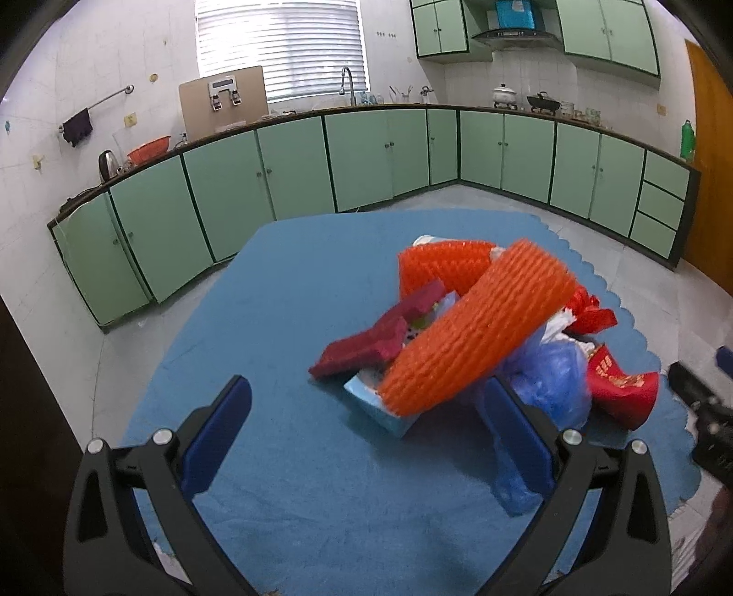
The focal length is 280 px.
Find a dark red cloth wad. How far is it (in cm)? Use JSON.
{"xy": [375, 346], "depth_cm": 19.1}
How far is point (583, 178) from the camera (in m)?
1.461
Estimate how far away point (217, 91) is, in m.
1.158
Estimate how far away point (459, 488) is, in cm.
15.4
